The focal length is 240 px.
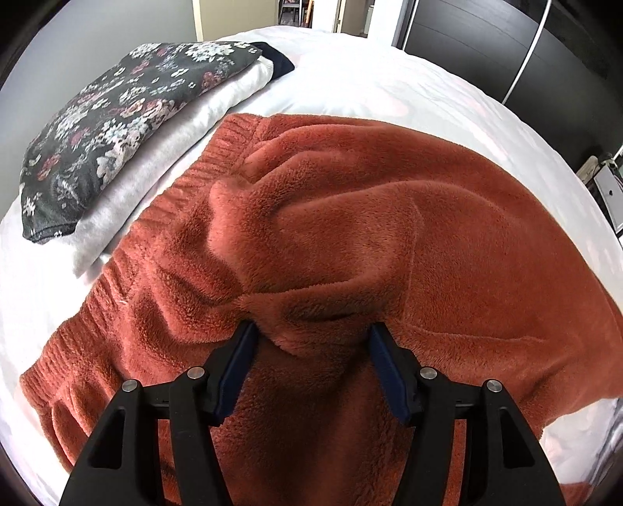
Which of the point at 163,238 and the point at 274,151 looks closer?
the point at 163,238

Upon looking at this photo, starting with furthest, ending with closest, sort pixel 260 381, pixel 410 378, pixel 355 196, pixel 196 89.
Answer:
pixel 196 89
pixel 355 196
pixel 260 381
pixel 410 378

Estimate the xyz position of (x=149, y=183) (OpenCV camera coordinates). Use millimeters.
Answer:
(-146, -73, 173)

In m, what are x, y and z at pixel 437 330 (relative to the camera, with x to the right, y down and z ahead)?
(0.070, 0.036, 0.116)

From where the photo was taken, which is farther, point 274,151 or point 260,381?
point 274,151

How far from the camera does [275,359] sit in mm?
106

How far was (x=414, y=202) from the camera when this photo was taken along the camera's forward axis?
0.452 ft

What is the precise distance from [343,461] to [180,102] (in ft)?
0.942

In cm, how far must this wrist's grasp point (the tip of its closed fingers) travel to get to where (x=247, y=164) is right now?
11.3

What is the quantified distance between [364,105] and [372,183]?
190 mm

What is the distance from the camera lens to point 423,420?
0.171ft

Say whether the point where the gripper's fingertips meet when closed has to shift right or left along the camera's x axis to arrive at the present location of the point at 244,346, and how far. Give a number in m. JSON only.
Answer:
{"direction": "left", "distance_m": 0.027}

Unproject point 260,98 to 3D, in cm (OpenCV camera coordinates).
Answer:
(-6.5, -21.3, 25.1)

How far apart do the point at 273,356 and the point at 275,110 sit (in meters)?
0.261

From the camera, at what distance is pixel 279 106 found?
24.2cm

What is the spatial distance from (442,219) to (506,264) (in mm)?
63

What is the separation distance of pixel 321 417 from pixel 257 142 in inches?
7.26

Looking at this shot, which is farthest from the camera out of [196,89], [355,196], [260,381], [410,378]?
[196,89]

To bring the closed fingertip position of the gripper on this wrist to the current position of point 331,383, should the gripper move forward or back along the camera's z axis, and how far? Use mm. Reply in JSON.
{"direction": "back", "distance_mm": 25}

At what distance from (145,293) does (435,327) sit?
161mm

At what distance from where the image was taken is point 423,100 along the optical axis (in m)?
0.297

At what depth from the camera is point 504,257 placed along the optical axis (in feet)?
0.433

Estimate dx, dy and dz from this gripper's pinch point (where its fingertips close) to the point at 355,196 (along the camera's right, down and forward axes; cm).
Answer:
(2.6, -7.4, 0.5)

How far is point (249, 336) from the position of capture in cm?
10.0

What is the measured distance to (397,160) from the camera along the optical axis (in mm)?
154

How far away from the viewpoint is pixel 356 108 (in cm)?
25.3

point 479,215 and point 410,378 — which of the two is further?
point 479,215
